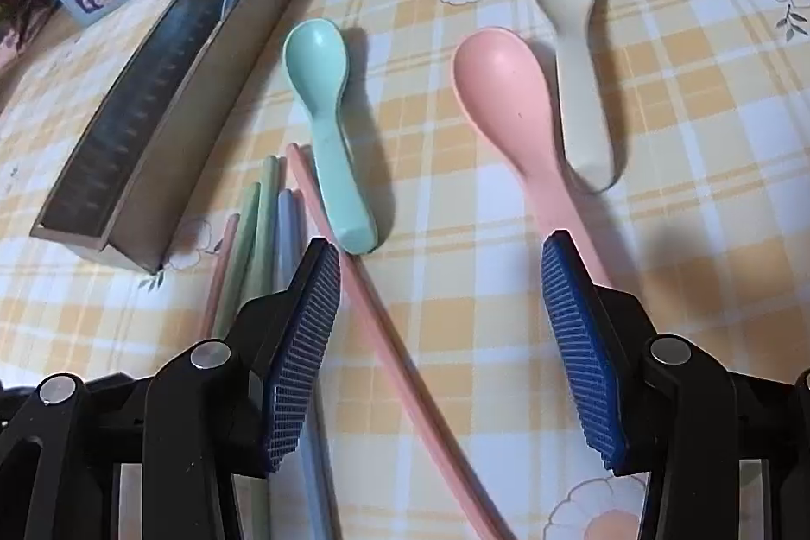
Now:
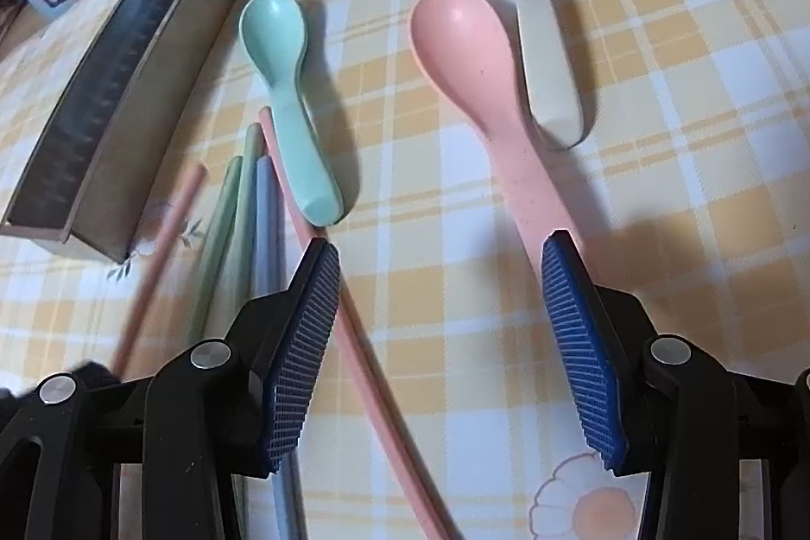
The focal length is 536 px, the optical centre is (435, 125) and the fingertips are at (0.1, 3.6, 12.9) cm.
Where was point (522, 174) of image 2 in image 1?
[554, 215]
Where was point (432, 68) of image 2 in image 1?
[472, 109]
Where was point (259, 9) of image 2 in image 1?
[302, 39]
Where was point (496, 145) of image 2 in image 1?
[531, 186]
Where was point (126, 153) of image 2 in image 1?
[163, 167]
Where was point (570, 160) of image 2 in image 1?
[600, 204]
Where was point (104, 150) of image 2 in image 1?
[144, 164]
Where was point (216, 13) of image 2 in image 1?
[257, 36]
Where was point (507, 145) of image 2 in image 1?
[542, 187]
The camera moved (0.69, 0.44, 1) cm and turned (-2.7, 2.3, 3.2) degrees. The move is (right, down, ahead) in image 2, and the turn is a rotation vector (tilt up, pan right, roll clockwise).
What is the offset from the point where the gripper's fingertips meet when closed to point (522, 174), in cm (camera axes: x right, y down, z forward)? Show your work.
Same point in image 1: (554, 215)
Lens distortion: too large to triangulate
Estimated depth: about 16.2 cm
Right of the camera = (x - centre x) * depth / focal length = (522 - 435) * 16.2 / 536 = 2.6 cm
Down from the camera = (y - centre y) * depth / focal length = (174 - 125) * 16.2 / 536 = 1.5 cm
Offset = (right, down, depth) - fingertips = (2.6, 1.5, 16.2) - (0.1, 3.6, 12.9) = (2.5, -2.1, 3.3) cm
Would closing now pinch that exact spot? no
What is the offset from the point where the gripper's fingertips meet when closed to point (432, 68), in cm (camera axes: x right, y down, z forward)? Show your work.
Same point in image 1: (472, 109)
Lens distortion: small
With the camera's turn undone = (472, 109) rotated by (2.7, -2.3, -3.2) degrees = (449, 82)
Disparity in x = 449 - 432 = 17 px
Pixels from centre = 449 - 435 = 14 px
Depth = (focal length * move right - pixels from centre * move ahead) / disparity = (536 * 0.69 - 14 * 1) / 17 = (369.84 - 14) / 17 = 355.84 / 17 = 20.9 cm
Right of the camera = (x - centre x) * depth / focal length = (432 - 435) * 20.9 / 536 = -0.1 cm
Down from the camera = (y - centre y) * depth / focal length = (68 - 125) * 20.9 / 536 = -2.2 cm
Offset = (right, down, depth) - fingertips = (-0.1, -2.2, 20.9) - (0.1, 3.6, 12.9) = (-0.2, -5.8, 8.0) cm
Would closing now pinch that exact spot? no
